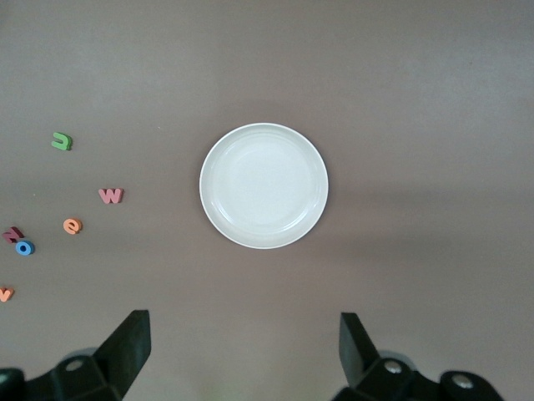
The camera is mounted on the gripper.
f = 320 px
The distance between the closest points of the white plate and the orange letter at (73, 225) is 8.3 in.
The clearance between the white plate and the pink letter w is 5.1 in.
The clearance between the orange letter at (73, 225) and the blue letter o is 2.6 in.
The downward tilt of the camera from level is 76 degrees.
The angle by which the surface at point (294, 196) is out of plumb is 87 degrees.
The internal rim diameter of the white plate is 7.4 in.
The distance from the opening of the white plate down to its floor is 0.7 in.
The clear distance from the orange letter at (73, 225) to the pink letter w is 2.3 in.
